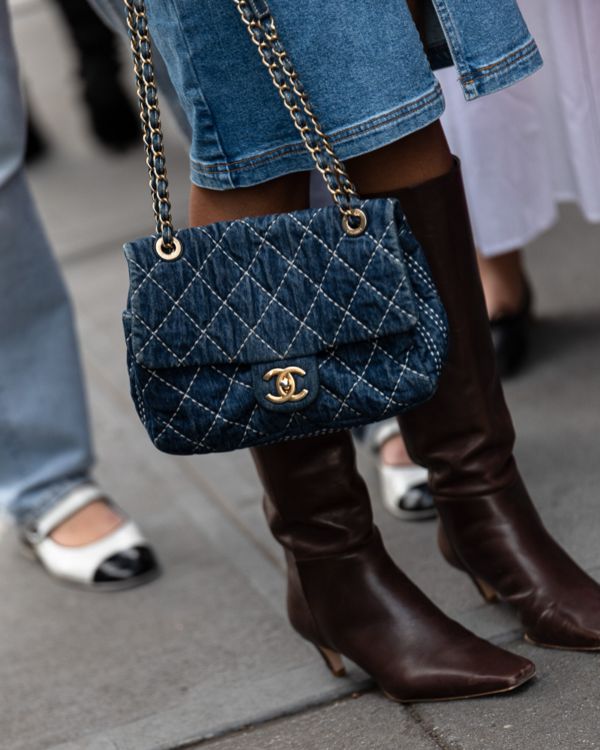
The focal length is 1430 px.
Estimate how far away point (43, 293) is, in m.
1.746
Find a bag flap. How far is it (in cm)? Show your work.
Position in the image: (271, 289)
Edges: (131, 311), (417, 246)
Size in pixels = sqrt((417 - 131)^2 + (311 - 246)^2) = 293 px
Real size ≈ 25.2 cm
Distance = focal length * real size / size in pixels = 1430 * 25.2 / 293 = 123.0 cm
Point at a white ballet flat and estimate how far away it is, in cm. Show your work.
Position in the image: (94, 556)
Edges: (25, 523), (159, 573)
Size in pixels = sqrt((159 - 25)^2 + (573 - 523)^2) = 143 px
Real size ≈ 17.3 cm
Distance = focal length * real size / size in pixels = 1430 * 17.3 / 143 = 173.0 cm
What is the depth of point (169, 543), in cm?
180.8
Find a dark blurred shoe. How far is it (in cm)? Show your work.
Position in the image: (512, 337)
Edges: (503, 377), (525, 281)
Size in pixels = sqrt((525 - 503)^2 + (377 - 281)^2) = 98 px
Real size ≈ 14.0 cm
Distance = focal length * real size / size in pixels = 1430 * 14.0 / 98 = 204.3 cm
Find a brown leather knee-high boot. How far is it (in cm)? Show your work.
Position in the image: (364, 583)
Edges: (259, 448), (457, 696)
Size in pixels = sqrt((457 - 259)^2 + (696 - 448)^2) = 317 px
Real size ≈ 30.0 cm
Distance = focal length * real size / size in pixels = 1430 * 30.0 / 317 = 135.3 cm
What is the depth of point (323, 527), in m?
1.352
